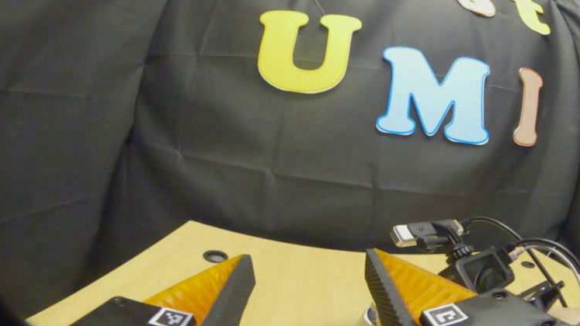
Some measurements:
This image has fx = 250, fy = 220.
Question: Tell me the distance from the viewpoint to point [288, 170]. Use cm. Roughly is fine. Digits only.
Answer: 82

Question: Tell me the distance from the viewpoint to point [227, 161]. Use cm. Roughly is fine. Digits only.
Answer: 83

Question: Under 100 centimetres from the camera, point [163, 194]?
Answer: Yes

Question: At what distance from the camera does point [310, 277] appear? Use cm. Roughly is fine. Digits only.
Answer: 50

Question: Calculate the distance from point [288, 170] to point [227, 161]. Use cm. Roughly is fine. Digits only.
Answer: 21

